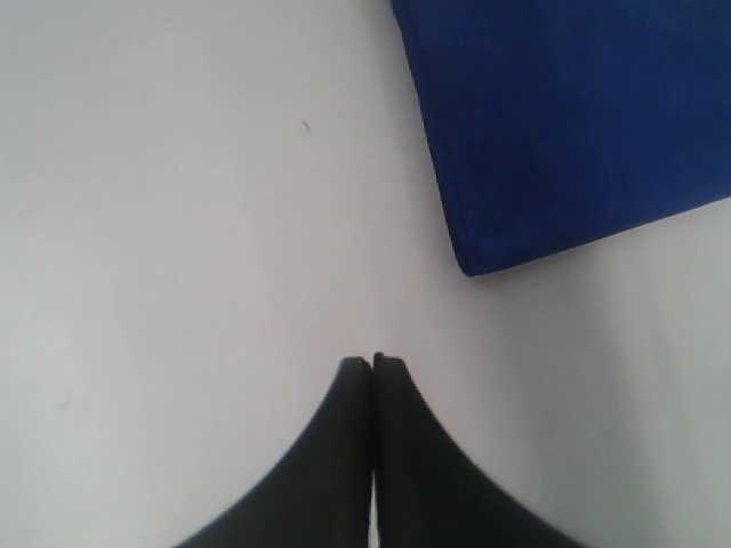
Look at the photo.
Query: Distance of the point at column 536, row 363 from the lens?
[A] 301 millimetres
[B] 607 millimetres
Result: A
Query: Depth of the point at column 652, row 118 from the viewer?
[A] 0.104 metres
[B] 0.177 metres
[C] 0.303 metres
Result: C
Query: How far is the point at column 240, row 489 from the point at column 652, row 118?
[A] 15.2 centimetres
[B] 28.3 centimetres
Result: B
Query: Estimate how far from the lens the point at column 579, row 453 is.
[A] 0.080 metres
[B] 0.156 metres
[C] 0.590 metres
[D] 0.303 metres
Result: D
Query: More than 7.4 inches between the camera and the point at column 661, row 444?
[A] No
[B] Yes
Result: B
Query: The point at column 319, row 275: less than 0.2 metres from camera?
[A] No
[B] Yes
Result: A
